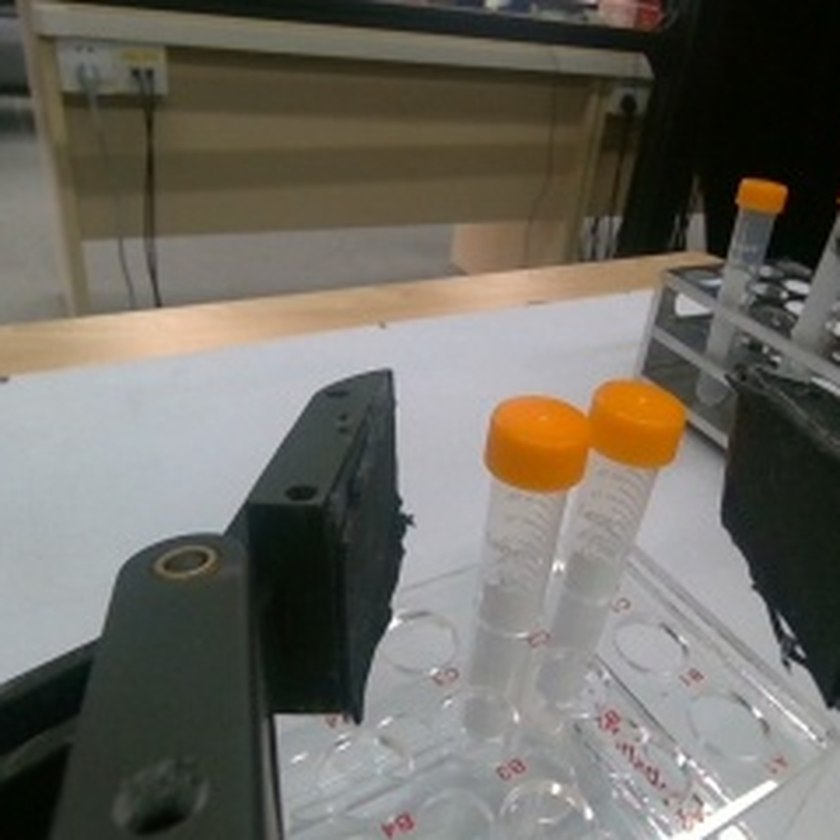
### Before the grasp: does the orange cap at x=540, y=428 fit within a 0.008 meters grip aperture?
no

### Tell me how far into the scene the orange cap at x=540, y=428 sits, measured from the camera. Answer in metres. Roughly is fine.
0.15

